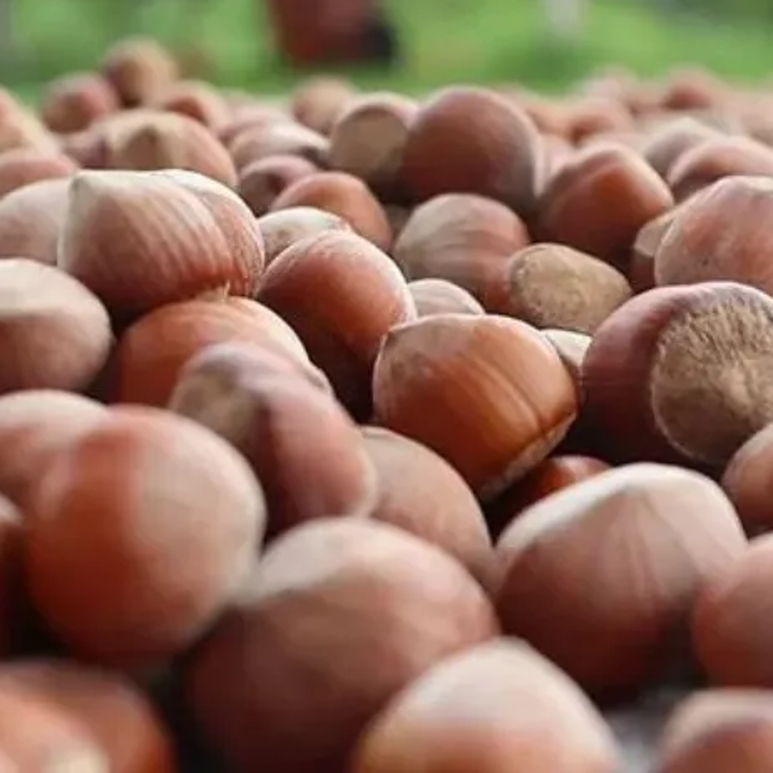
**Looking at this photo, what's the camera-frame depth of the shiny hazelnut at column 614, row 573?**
About 23.8cm from the camera.

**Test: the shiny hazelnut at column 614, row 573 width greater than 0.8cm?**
Yes.

